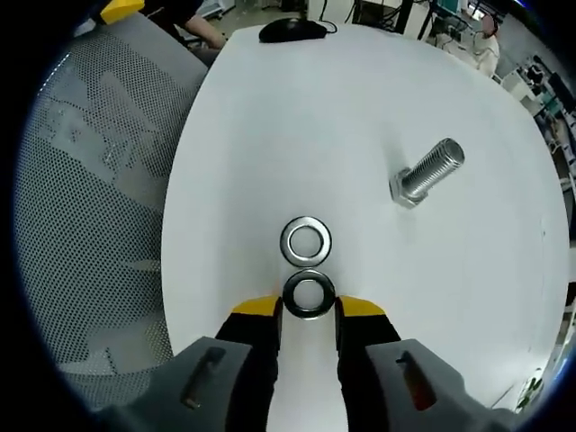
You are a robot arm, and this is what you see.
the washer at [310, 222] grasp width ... 0.036 meters
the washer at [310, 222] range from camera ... 0.137 meters
